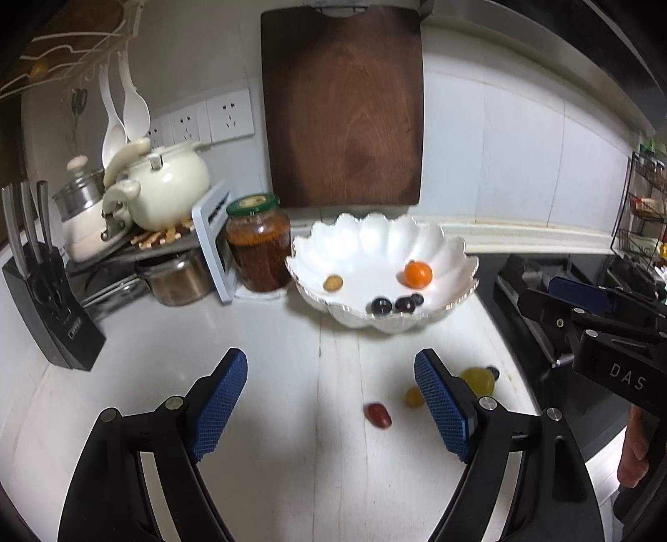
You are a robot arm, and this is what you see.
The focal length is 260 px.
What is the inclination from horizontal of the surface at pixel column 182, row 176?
80°

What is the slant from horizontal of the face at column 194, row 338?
0°

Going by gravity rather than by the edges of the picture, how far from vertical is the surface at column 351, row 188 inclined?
2°

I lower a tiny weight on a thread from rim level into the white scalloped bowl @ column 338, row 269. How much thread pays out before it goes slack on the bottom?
6.1 cm

